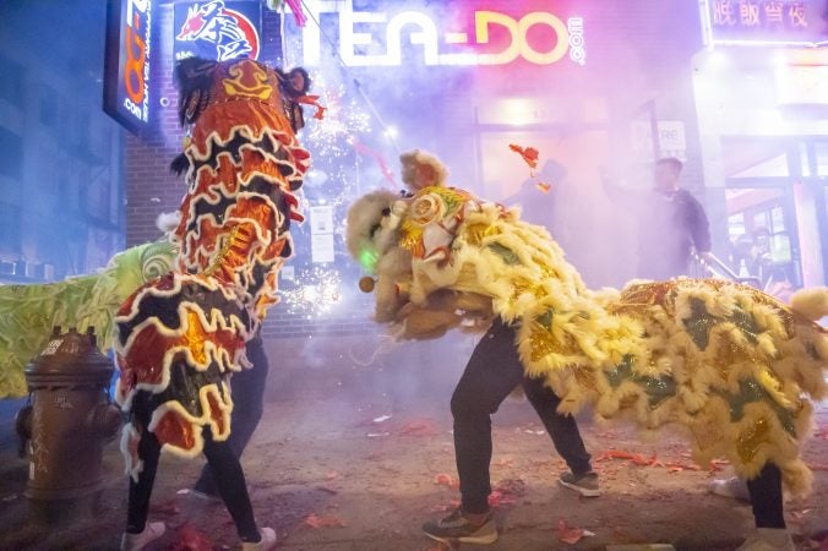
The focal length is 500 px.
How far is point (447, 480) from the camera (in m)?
3.402
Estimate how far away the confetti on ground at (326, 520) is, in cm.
279.7
